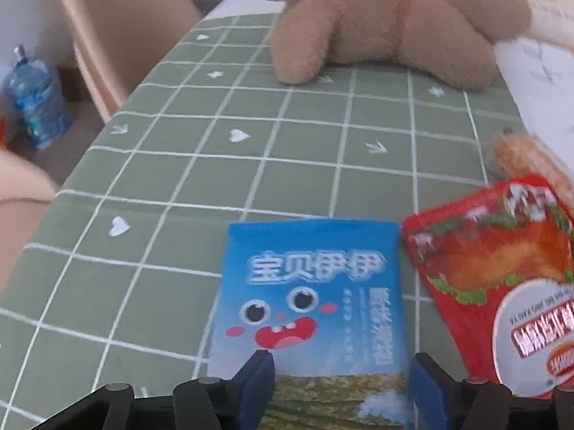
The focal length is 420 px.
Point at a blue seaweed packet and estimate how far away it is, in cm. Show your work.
Position in the image: (310, 283)
Endpoints: (208, 359), (407, 341)
Apparent size = √((407 - 208)² + (359 - 341)²) = 200 px
Physical size ≈ 8.7 cm
Depth = focal length · physical size / apparent size = 420 · 8.7 / 200 = 18.3 cm
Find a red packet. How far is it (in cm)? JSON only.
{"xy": [517, 294], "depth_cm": 19.3}
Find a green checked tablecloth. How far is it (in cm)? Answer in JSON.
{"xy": [168, 170], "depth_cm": 26.8}
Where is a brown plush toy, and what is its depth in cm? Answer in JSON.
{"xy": [394, 23], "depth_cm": 31.7}
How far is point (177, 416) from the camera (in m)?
0.080
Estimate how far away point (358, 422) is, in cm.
15.5
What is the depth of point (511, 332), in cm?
18.5
